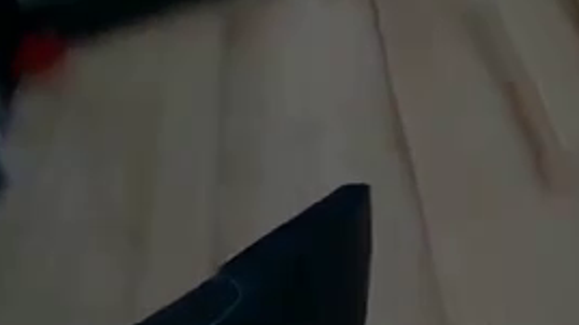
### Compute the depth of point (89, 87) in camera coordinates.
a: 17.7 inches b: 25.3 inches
b

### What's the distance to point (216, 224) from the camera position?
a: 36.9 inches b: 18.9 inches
b

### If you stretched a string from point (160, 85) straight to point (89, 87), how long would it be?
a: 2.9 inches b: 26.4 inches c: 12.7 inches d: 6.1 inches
a

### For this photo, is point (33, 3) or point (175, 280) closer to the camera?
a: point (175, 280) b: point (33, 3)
a

